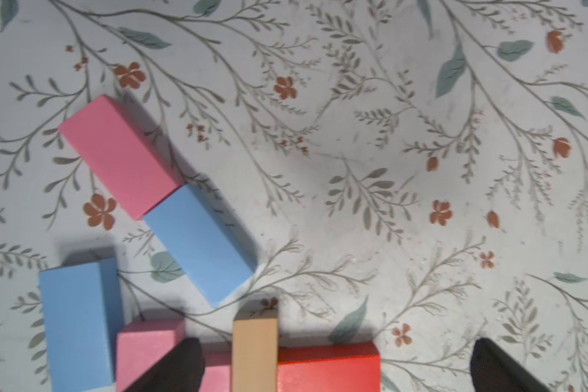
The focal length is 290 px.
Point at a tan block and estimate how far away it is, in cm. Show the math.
Position in the image: (254, 377)
Edges: (231, 375), (277, 376)
Span in pixels = √((277 - 231)² + (376 - 375)²) = 46 px
Real span ≈ 2.5 cm
Depth = focal length · real span / span in pixels = 290 · 2.5 / 46 = 15.8 cm
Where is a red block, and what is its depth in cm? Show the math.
Position in the image: (329, 379)
Edges: (276, 383), (381, 377)
Span in pixels = √((381 - 276)² + (383 - 377)²) = 105 px
Real span ≈ 6.0 cm
Depth = focal length · real span / span in pixels = 290 · 6.0 / 105 = 16.6 cm
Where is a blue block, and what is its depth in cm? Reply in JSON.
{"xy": [80, 326], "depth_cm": 14.8}
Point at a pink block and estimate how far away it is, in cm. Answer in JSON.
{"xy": [146, 346], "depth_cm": 15.2}
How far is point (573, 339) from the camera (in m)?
0.206
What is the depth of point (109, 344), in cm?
15.0
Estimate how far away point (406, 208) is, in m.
0.192
